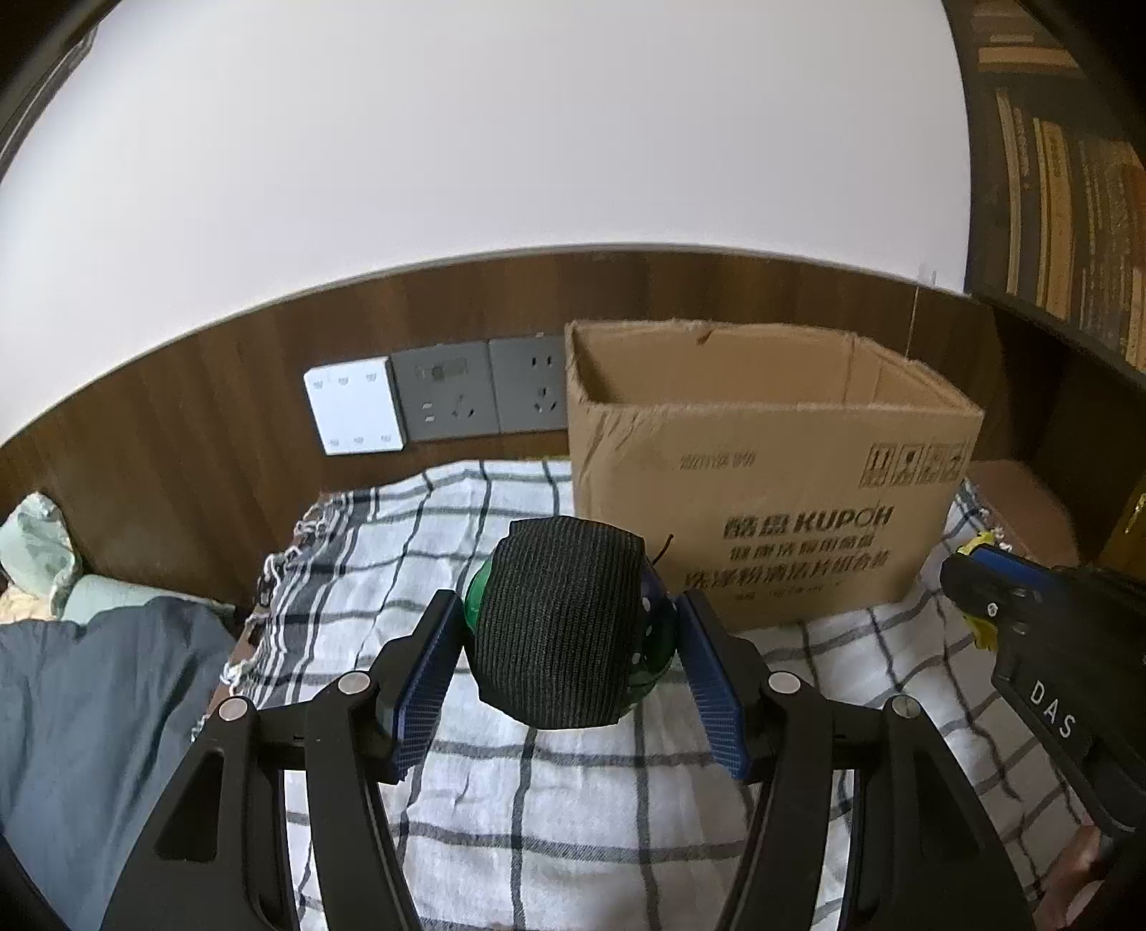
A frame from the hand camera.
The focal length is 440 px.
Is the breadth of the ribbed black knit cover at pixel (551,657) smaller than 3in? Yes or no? yes
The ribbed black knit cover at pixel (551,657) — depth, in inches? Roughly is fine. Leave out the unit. 4
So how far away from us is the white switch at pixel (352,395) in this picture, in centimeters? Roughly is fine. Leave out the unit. 35
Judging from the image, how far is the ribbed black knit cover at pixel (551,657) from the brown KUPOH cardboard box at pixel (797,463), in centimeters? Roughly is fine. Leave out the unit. 14
